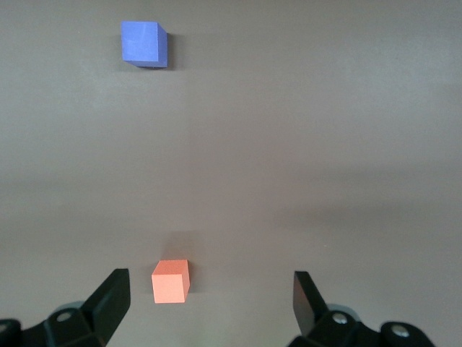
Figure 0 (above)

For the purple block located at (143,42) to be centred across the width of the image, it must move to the right.
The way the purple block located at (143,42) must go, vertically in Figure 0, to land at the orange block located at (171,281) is down.
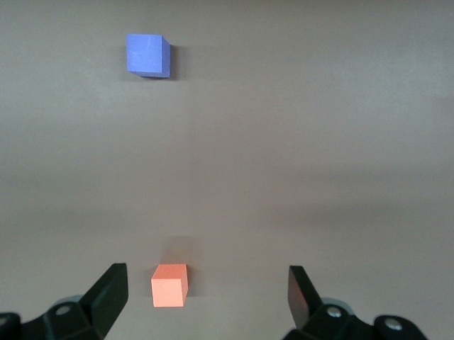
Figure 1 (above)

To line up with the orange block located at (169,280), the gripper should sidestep left.
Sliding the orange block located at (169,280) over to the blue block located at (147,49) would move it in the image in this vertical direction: up.
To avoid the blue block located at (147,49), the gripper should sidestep right.
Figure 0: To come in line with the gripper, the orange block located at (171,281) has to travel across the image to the right.
